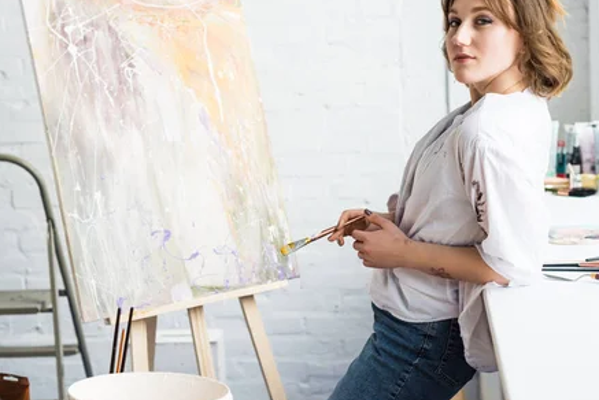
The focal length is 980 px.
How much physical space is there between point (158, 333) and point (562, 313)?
2.14 meters

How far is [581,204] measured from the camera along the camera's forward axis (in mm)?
2860

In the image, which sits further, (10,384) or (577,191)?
(577,191)

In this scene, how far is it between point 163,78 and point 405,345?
2.93ft

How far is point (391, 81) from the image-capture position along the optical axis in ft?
11.0

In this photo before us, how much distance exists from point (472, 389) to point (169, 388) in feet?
8.07

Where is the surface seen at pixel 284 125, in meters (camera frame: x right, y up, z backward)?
(-0.05, 0.26, -3.40)

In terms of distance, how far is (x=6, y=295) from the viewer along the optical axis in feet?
10.6

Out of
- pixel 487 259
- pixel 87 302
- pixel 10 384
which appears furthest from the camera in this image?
pixel 87 302

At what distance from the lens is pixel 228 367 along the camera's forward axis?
3.51 meters

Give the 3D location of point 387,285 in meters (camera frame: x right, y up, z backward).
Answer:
(0.17, -0.17, -1.90)

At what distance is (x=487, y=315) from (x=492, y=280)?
0.29 feet

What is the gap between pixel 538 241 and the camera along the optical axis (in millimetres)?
1693

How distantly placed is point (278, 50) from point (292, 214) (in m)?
0.58

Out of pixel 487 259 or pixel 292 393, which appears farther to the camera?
pixel 292 393

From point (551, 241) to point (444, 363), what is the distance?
60 centimetres

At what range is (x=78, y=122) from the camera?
2194mm

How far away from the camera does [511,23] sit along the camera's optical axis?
1803mm

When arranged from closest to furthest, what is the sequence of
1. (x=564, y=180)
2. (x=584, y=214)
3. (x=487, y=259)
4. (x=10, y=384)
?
(x=10, y=384) → (x=487, y=259) → (x=584, y=214) → (x=564, y=180)

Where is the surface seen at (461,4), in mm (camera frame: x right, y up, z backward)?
(304, 368, -1849)

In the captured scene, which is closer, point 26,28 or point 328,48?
point 26,28

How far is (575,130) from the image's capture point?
10.5ft

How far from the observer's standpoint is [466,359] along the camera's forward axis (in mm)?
1776
